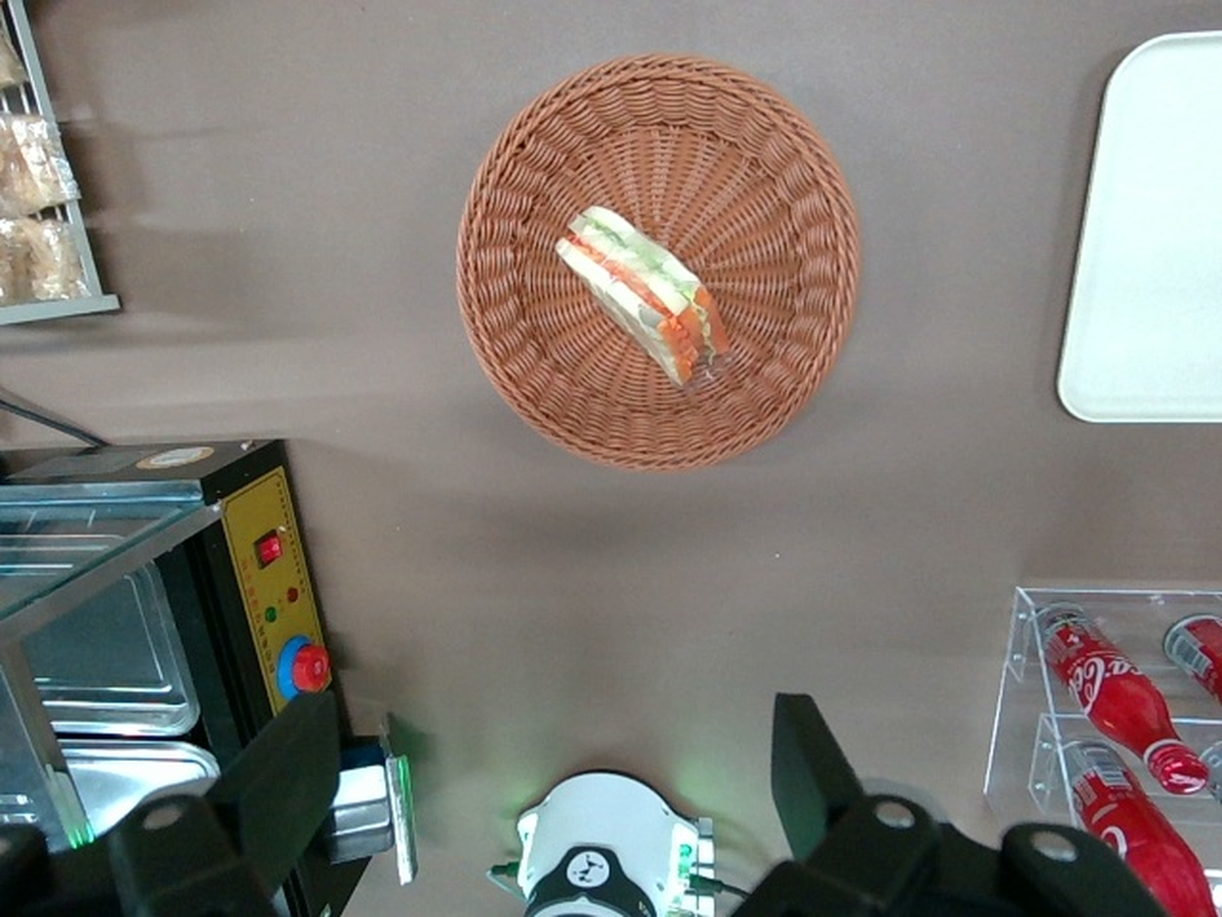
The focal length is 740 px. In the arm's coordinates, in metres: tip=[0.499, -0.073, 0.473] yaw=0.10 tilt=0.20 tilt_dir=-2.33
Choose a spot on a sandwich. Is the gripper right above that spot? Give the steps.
Sandwich: pixel (642, 285)
Going straight down, the gripper lands at: (677, 380)
Offset right in the image ~ -0.020 m
Offset up in the image ~ 0.070 m
Image right, in the arm's axes = (cos(yaw), sin(yaw)) = (cos(0.10), sin(0.10)) = (0.995, 0.100)
Image up, in the arm's axes = (-sin(yaw), cos(yaw)) = (-0.100, 0.995)
Move = offset right * image right + offset up * image up = -0.020 * (0.995, 0.100) + 0.070 * (-0.100, 0.995) = (-0.027, 0.068) m
Target = tip + move = (0.499, -0.073) + (-0.027, 0.068) = (0.472, -0.005) m
Distance to move = sqrt((-0.027)**2 + 0.068**2) = 0.073 m
Lined up (within 0.02 m)? 0.073 >= 0.02, so no
